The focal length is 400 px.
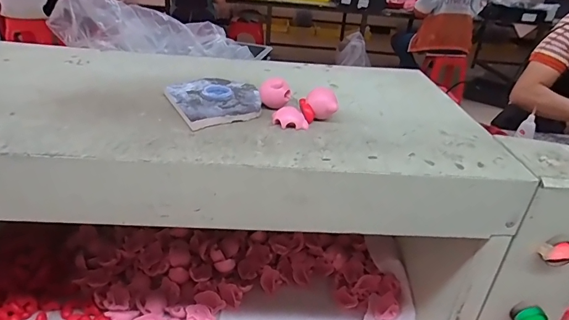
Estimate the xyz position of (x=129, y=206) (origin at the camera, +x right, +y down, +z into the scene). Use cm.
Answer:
(-11.9, 3.6, 30.6)

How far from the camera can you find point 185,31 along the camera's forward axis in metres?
1.003

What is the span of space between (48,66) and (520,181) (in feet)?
1.595

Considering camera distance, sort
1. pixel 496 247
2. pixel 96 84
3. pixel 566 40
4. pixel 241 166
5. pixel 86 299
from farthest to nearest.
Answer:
pixel 566 40 > pixel 86 299 > pixel 96 84 > pixel 496 247 > pixel 241 166

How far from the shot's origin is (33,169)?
0.285 m

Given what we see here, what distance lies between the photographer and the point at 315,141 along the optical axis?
0.335 meters

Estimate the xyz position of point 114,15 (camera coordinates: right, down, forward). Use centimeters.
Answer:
(-38.5, -32.6, 89.9)

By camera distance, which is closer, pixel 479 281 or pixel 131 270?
pixel 479 281

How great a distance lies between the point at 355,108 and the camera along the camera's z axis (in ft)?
1.333

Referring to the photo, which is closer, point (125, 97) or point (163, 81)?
point (125, 97)

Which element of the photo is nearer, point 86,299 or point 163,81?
point 163,81

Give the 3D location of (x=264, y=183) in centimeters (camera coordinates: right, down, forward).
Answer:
(-1.5, 1.8, 30.3)

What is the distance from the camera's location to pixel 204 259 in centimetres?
53.8

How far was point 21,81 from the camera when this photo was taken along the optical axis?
1.310 feet

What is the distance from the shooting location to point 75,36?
3.026 ft

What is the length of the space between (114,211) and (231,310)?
0.257 metres

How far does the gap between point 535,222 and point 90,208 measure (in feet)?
1.174

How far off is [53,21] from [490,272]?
103.6cm

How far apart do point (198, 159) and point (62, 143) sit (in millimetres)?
102

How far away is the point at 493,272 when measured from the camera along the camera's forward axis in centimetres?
36.3

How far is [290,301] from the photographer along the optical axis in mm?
531

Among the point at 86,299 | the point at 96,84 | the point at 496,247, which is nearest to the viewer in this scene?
the point at 496,247

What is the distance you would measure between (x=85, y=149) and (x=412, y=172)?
9.73 inches
